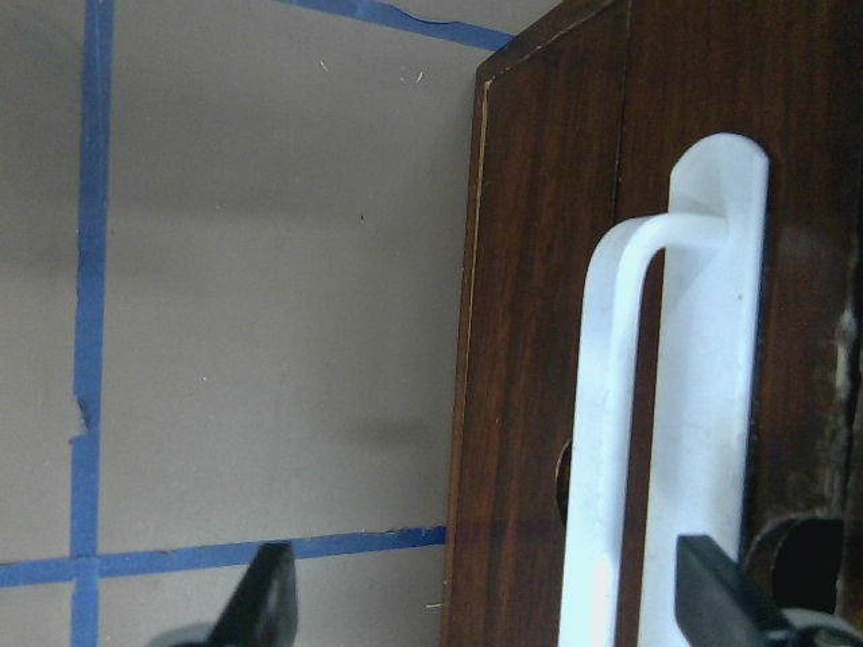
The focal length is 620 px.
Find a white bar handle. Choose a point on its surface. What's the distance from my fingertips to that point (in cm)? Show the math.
Where the fingertips would meet: at (481, 553), depth ≈ 16.0 cm
White bar handle: at (708, 235), depth ≈ 14.6 cm
Ahead = object depth − fingertip depth = 14.6 − 16.0 = -1.4 cm
Right of the fingertips ≈ 5.2 cm
Down from the fingertips ≈ -8.0 cm
Straight-line distance = √(ahead² + right² + down²) = √((-1.4)² + 5.2² + (-8.0)²) = 9.6 cm
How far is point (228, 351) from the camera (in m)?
0.27
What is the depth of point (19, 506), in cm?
24.2
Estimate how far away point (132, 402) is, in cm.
25.5
